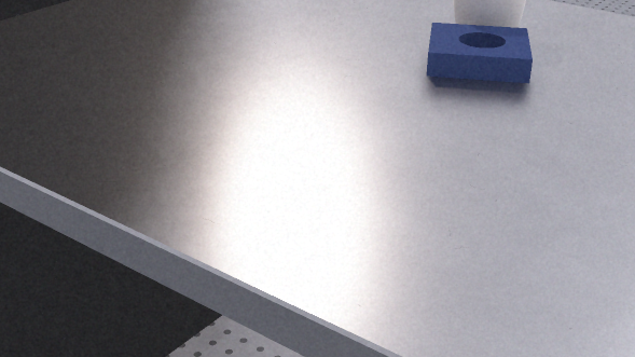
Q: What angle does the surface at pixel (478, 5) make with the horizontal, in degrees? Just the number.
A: 86
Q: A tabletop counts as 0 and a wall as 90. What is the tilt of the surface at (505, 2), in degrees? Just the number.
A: 87
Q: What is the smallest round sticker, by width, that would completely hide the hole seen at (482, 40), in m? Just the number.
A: 0.041
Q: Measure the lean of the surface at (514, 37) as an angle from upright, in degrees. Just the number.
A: 90
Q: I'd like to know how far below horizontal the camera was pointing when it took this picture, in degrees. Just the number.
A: 29
